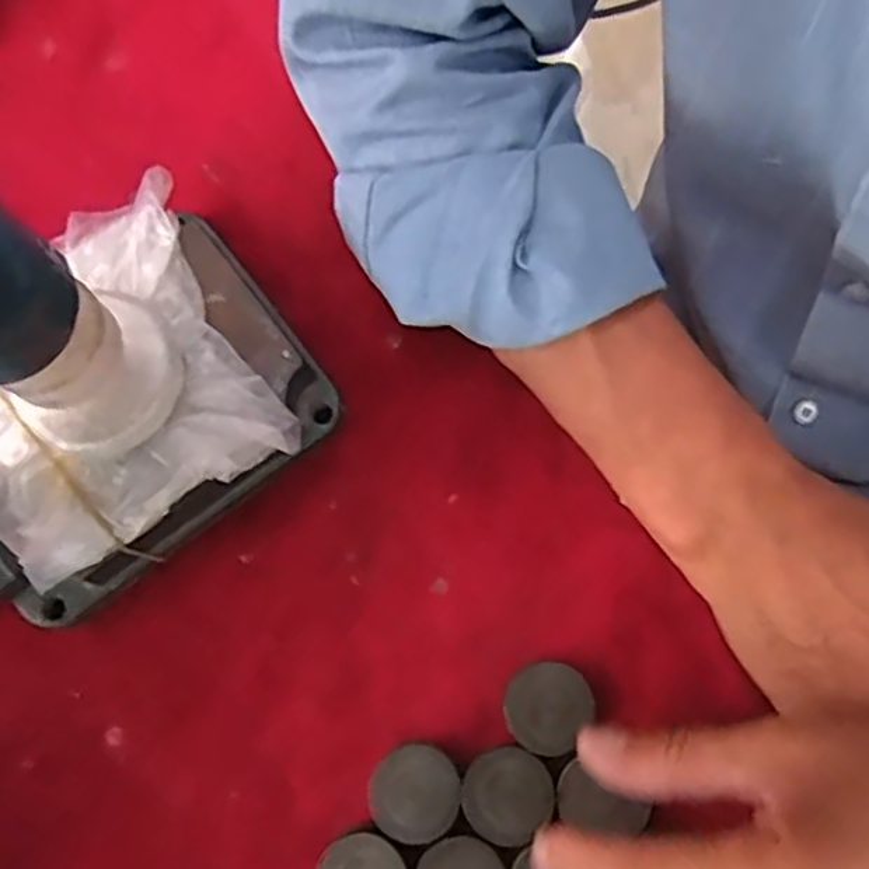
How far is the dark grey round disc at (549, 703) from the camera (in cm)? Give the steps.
Opposite edges: (549, 660), (549, 757)
Physical size ≈ 3.6 cm
Size in the image = 757 - 660 = 97 px
Focal length ≈ 850 px
Distance from the camera = focal length · physical size / size in the image = 850 · 3.6 / 97 = 31.5 cm
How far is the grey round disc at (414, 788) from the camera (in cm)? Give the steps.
Opposite edges: (414, 742), (414, 845)
Physical size ≈ 3.8 cm
Size in the image = 845 - 742 = 103 px
Distance from the camera = focal length · physical size / size in the image = 850 · 3.8 / 103 = 31.4 cm
